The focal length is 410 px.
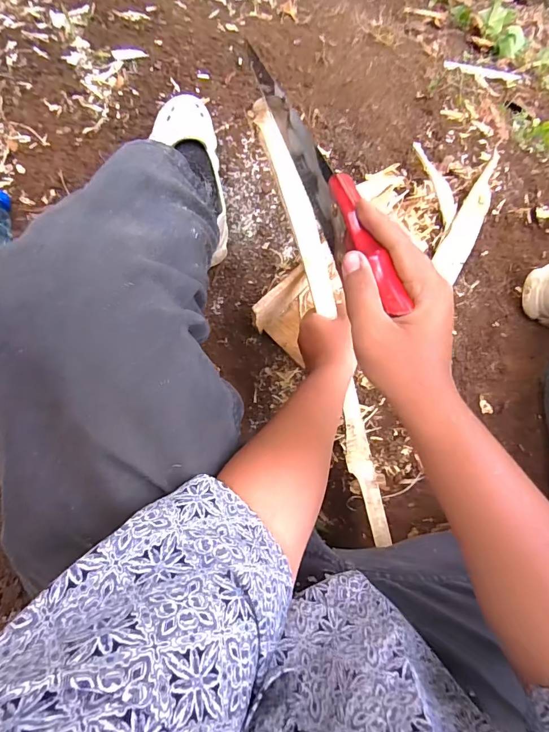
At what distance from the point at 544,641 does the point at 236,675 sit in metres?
0.201

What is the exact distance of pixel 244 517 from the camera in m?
0.270

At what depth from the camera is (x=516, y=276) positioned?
2.260 ft

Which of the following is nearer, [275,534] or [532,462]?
[275,534]

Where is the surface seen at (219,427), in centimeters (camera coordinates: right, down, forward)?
(-4.5, 5.0, 33.3)

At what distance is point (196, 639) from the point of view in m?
0.186

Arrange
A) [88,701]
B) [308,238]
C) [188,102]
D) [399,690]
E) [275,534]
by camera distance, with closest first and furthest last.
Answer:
[88,701]
[399,690]
[275,534]
[308,238]
[188,102]

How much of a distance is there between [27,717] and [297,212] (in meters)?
0.502

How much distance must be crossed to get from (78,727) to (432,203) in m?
0.764

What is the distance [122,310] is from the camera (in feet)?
0.805

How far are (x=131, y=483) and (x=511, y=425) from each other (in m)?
0.572

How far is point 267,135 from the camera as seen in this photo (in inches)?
20.26

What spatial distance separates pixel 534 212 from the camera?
756 mm

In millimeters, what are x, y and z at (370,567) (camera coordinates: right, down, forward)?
(97, 203, 415)

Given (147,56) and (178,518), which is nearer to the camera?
(178,518)

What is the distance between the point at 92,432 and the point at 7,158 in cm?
70.8

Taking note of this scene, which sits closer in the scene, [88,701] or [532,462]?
[88,701]

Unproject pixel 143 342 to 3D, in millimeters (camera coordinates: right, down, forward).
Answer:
(-81, -14, 252)

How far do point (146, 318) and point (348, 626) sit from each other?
0.834 ft

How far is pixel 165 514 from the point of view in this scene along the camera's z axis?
23.9 centimetres

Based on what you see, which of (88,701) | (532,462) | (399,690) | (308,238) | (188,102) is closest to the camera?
(88,701)

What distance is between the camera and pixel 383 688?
0.227m

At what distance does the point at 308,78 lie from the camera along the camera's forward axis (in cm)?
91.6
